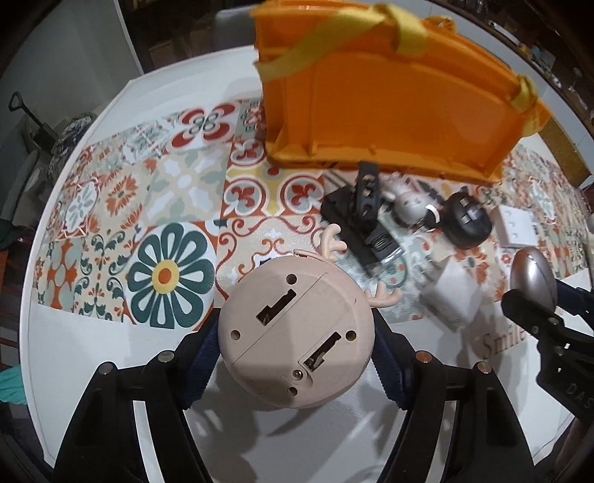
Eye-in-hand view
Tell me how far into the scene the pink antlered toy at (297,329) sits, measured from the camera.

Approx. 86 millimeters

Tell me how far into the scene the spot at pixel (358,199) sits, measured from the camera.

Approx. 140 millimeters

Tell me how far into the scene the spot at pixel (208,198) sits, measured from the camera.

Approx. 195 millimeters

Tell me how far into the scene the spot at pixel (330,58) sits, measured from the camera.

Approx. 102 millimeters

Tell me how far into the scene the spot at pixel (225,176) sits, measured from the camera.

Approx. 205 millimeters

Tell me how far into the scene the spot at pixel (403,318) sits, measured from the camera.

Approx. 154 millimeters

